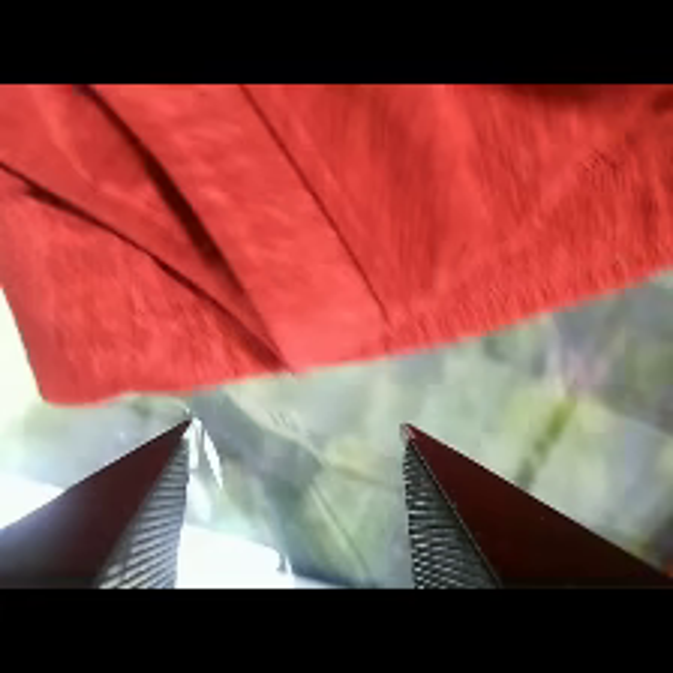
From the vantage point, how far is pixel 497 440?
20.9 cm

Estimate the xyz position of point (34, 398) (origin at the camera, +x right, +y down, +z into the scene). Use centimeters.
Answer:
(-6.8, 0.7, 18.2)

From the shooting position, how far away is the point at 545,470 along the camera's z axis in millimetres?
215

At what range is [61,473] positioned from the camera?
0.188m

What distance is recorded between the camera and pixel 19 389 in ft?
0.593

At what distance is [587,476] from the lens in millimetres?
218

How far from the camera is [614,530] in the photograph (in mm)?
225

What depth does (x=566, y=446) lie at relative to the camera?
0.214 m

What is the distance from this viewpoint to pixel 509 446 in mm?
210

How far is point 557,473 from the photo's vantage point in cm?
21.6
